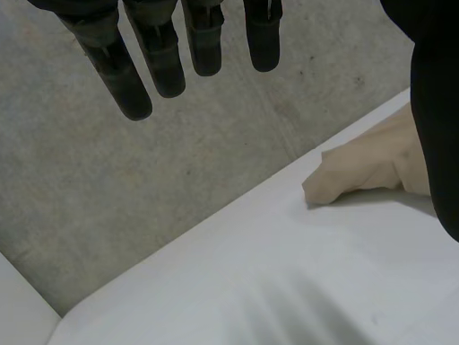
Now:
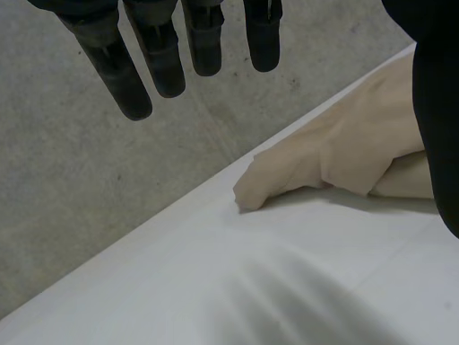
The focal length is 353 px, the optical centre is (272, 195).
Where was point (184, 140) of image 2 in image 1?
[250, 137]
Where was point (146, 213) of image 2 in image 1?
[212, 207]
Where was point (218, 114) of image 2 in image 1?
[283, 112]
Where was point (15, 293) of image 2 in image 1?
[94, 277]
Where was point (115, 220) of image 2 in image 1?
[183, 213]
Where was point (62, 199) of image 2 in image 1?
[137, 192]
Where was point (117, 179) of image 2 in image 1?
[187, 174]
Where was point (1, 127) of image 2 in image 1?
[88, 123]
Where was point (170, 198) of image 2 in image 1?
[235, 193]
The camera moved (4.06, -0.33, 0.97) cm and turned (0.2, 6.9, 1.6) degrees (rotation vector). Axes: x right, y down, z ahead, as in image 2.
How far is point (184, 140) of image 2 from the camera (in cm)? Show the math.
Same point in image 1: (250, 137)
Lens distortion: small
Corrected for the turn = (250, 137) rotated by (-0.2, -6.9, -1.6) degrees = (205, 139)
Disparity in x = 205 - 184 = 21 px
Pixels from centre = 205 - 272 = -67 px
Depth = (focal length * move right - pixels from centre * move ahead) / disparity = (353 * 4.06 - (-67) * 0.97) / 21 = (1433.18 - (-64.99)) / 21 = 1498.17 / 21 = 71.3 cm
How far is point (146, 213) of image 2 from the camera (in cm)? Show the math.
Same point in image 1: (212, 207)
Lens distortion: small
Corrected for the turn = (212, 207) rotated by (-0.2, -6.9, -1.6) degrees = (168, 211)
Disparity in x = 168 - 146 = 22 px
Pixels from centre = 168 - 272 = -104 px
Depth = (focal length * move right - pixels from centre * move ahead) / disparity = (353 * 4.06 - (-104) * 0.97) / 22 = (1433.18 - (-100.88)) / 22 = 1534.06 / 22 = 69.7 cm
